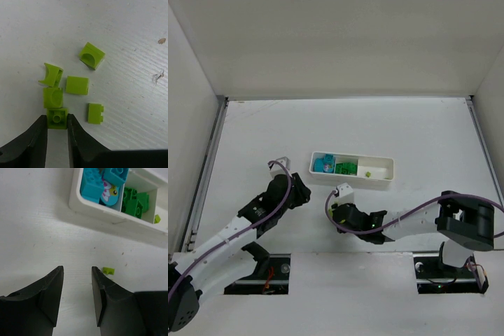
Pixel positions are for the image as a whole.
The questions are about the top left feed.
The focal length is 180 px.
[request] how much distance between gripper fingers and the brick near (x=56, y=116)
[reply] Looks like 0.5 centimeters.
